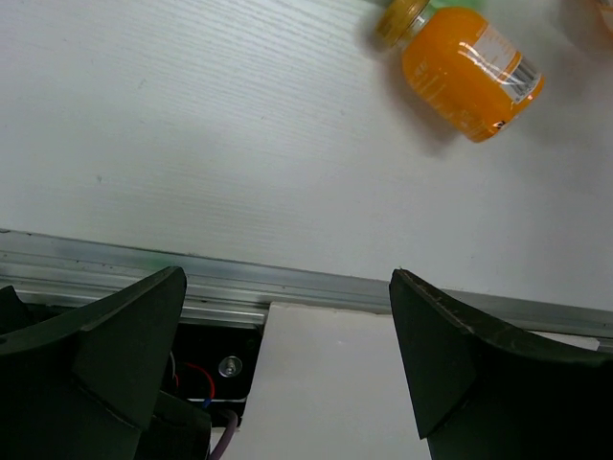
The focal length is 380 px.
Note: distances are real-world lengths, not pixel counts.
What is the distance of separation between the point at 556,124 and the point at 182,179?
340 millimetres

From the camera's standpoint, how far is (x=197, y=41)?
0.253m

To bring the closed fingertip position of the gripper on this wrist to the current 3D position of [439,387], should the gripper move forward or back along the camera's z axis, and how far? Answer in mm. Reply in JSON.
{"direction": "back", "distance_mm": 51}

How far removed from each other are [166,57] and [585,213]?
423mm

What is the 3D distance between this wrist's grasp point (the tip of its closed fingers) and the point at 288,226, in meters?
0.158

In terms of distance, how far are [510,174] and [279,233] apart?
225mm

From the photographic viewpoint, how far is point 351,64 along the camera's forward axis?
0.284m

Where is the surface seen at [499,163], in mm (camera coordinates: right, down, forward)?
(184, -65, 344)

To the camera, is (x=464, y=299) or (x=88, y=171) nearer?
(x=88, y=171)

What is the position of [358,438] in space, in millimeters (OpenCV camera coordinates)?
(60, 206, 375)

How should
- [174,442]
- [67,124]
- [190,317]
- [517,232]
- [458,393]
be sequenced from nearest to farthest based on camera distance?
[458,393]
[174,442]
[67,124]
[190,317]
[517,232]

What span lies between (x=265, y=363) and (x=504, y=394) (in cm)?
28.2

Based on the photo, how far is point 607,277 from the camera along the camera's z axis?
0.423 metres

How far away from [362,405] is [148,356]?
301 millimetres

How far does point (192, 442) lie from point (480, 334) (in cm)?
16.8

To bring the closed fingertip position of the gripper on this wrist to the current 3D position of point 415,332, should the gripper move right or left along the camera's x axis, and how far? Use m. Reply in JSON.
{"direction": "right", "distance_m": 0.042}

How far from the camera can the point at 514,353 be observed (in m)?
0.066

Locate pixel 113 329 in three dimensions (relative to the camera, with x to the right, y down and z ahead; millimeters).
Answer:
(-47, 24, 95)

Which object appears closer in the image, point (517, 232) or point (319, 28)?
point (319, 28)

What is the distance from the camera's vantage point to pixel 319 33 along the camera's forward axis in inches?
10.71

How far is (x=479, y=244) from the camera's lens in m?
0.362

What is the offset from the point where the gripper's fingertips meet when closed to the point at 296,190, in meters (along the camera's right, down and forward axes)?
(0.003, -0.051, 0.150)

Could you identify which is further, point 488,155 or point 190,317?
point 488,155

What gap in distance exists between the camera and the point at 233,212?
0.291 meters

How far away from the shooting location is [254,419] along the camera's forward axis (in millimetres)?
338

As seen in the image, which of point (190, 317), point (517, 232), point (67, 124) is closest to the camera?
point (67, 124)

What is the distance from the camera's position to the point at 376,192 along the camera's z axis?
12.54 inches
